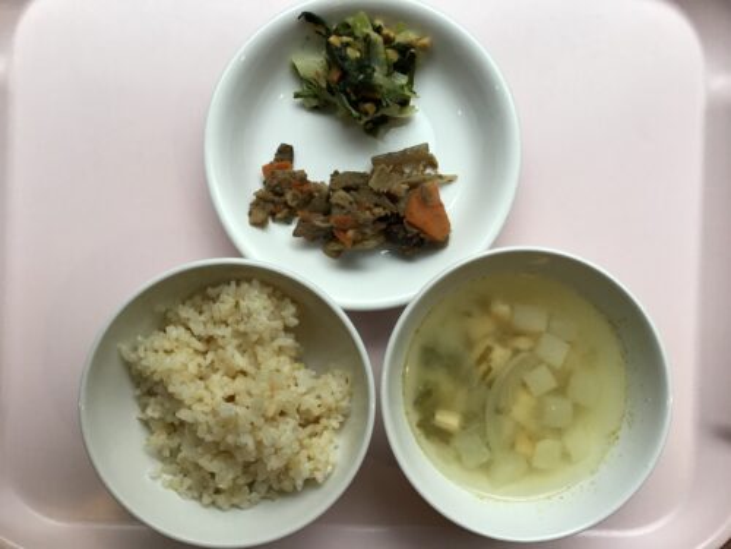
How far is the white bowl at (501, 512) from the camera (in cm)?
30.6
